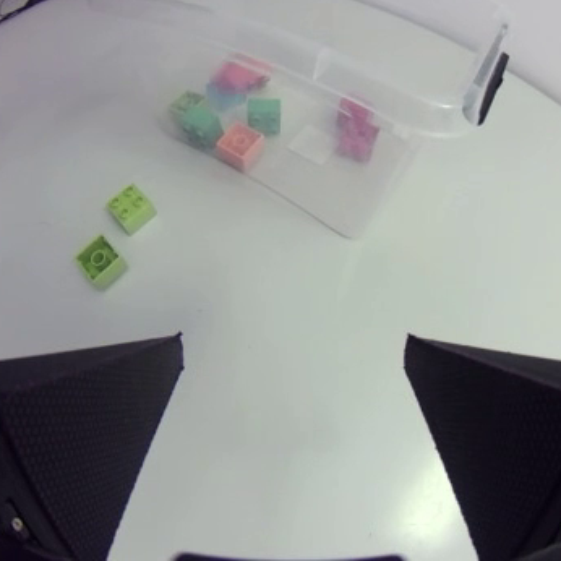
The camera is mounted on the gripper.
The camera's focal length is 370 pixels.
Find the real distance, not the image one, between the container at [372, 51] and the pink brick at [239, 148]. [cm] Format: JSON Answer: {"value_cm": 26.1}
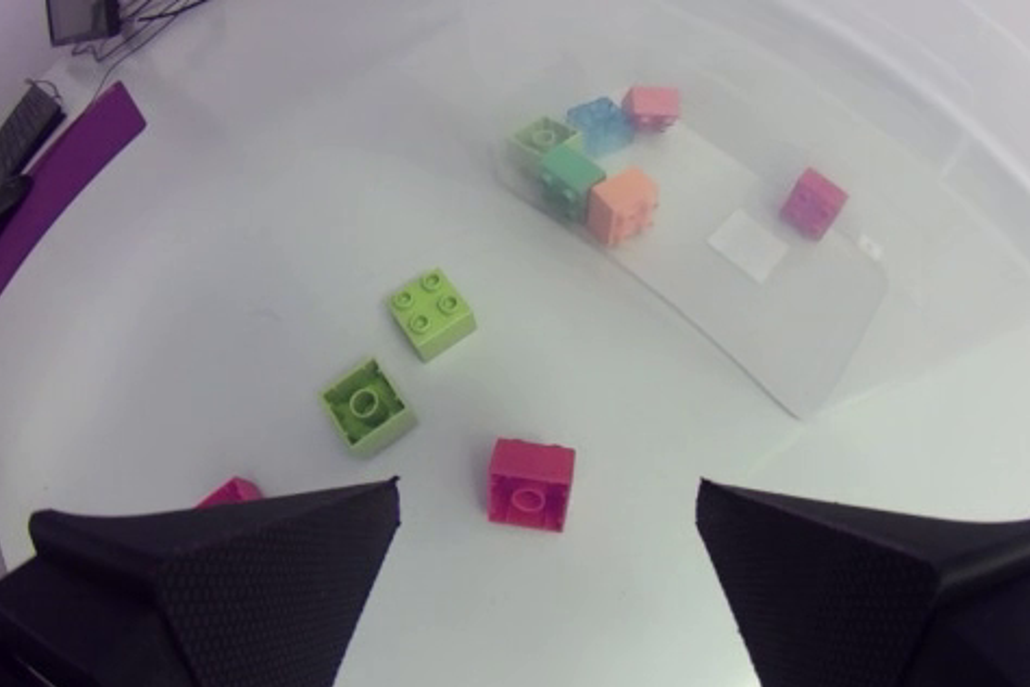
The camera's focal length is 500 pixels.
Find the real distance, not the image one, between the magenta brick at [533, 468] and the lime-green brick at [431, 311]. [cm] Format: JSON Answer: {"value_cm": 9.1}
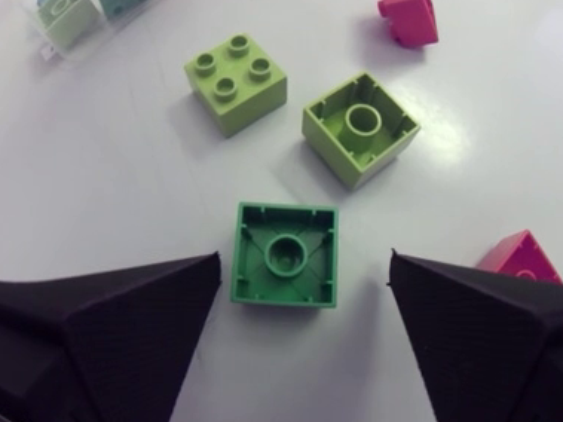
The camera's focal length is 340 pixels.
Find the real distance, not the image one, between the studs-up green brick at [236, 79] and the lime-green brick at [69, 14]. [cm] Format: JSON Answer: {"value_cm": 10.7}
